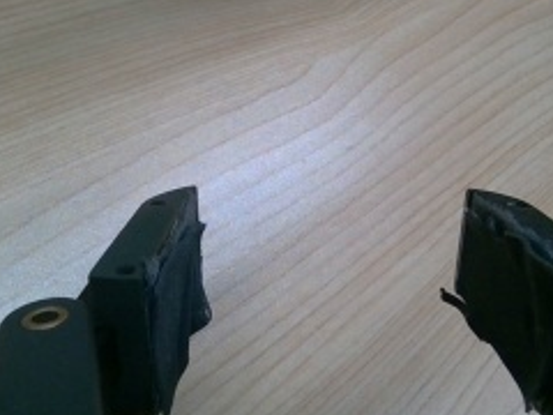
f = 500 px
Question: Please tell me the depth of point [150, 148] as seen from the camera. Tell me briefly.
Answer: Roughly 15.5cm.

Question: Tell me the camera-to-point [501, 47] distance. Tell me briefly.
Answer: Estimated at 23.1cm.

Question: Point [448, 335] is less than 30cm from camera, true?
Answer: yes

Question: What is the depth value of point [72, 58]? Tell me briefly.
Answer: Approximately 15.9cm.

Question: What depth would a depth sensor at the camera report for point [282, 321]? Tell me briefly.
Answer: 14.6cm or so.

